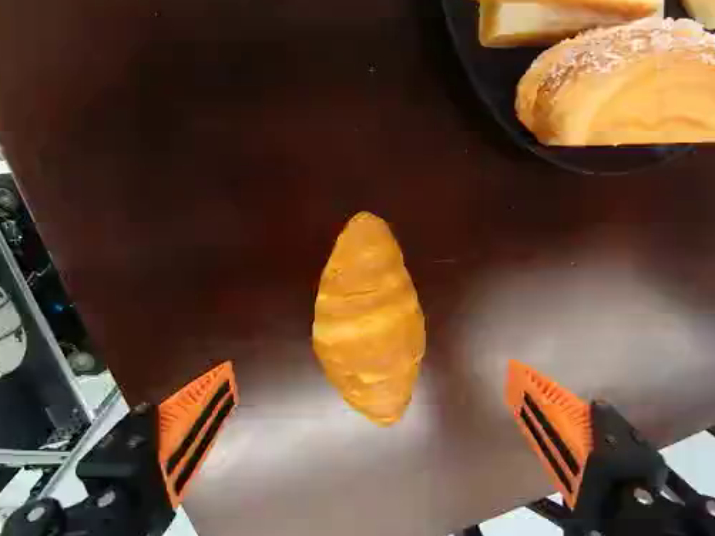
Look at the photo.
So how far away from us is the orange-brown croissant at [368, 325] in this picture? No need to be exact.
approximately 7 inches

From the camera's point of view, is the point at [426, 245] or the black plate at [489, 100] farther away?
the point at [426, 245]

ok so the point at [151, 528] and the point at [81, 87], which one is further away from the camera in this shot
the point at [81, 87]

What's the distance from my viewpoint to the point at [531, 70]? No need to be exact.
approximately 7 inches

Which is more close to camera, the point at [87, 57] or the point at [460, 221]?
the point at [87, 57]

